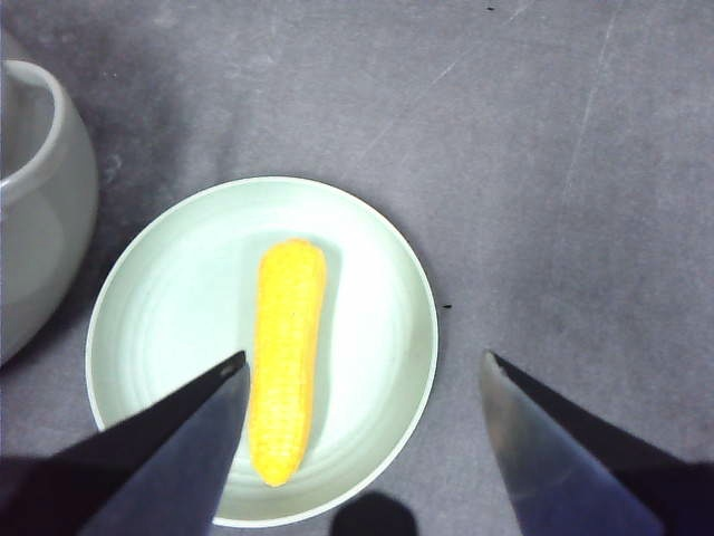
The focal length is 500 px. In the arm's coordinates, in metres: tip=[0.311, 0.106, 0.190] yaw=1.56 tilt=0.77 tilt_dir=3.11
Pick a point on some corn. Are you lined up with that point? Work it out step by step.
Corn: at (288, 357)
Where the gripper would land if lowered vertically: (355, 426)
Error right in the image ≈ -0.037 m
Error up in the image ≈ 0.032 m
Image right, in the arm's axes = (cos(yaw), sin(yaw)) = (cos(1.56), sin(1.56)) = (0.011, 1.000)
Image up, in the arm's axes = (-sin(yaw), cos(yaw)) = (-1.000, 0.011)
Move = error right · image right + error up · image up = -0.037 · (0.011, 1.000) + 0.032 · (-1.000, 0.011) = (-0.032, -0.037) m
Target = tip + move = (0.311, 0.106) + (-0.032, -0.037) = (0.279, 0.069) m
Length of the move = √((-0.032)² + (-0.037)²) = 0.049 m
Lined up (within 0.02 m)? 0.049 ≥ 0.02, so no
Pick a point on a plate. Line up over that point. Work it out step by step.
Plate: at (169, 314)
Where the gripper would land if lowered vertically: (355, 426)
Error right in the image ≈ -0.117 m
Error up in the image ≈ 0.065 m
Image right, in the arm's axes = (cos(yaw), sin(yaw)) = (cos(1.56), sin(1.56)) = (0.011, 1.000)
Image up, in the arm's axes = (-sin(yaw), cos(yaw)) = (-1.000, 0.011)
Move = error right · image right + error up · image up = -0.117 · (0.011, 1.000) + 0.065 · (-1.000, 0.011) = (-0.066, -0.116) m
Target = tip + move = (0.311, 0.106) + (-0.066, -0.116) = (0.245, -0.010) m
Length of the move = √((-0.066)² + (-0.116)²) = 0.133 m
Already lined up (within 0.02 m)? 0.133 ≥ 0.02, so no
